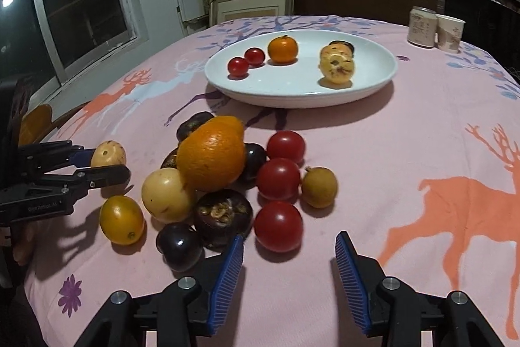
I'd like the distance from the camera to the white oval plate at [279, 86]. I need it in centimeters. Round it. Maybe 28 cm.
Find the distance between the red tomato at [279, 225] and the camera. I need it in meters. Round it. It's about 0.13 m away.
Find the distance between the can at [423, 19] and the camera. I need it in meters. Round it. About 0.37 m.
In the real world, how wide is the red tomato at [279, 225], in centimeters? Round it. Close to 3 cm.
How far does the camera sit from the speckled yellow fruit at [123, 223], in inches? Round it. Maybe 5 in.
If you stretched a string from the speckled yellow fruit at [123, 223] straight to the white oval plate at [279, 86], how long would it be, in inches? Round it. Close to 9 in.
